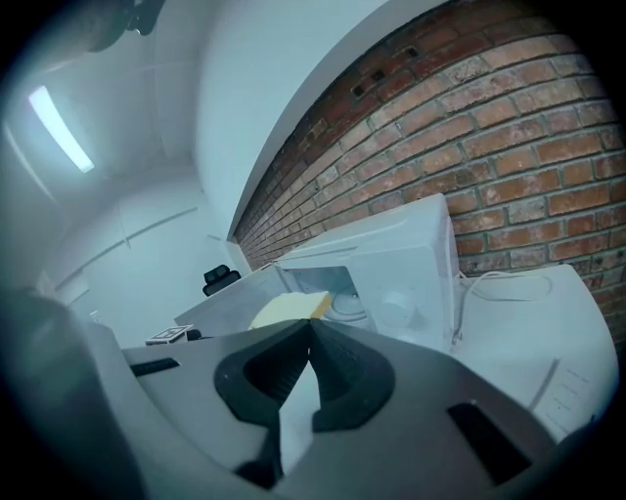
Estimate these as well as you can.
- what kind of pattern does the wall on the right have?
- It has rows of reddish-brown bricks with grey mortar lines between them.
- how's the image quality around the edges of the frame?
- Dark and blurry, with heavy fisheye distortion.
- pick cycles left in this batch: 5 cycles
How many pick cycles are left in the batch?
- There are 5 cycles left in the batch.
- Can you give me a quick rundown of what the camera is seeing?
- A gripper with dark fingertips is in front of an open white microwave, with a pale yellow item between the two. A brick wall runs along the right side, and the rest of the room is mostly white with a lit ceiling light at upper left.
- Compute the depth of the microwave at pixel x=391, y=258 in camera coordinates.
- 0.137 metres.
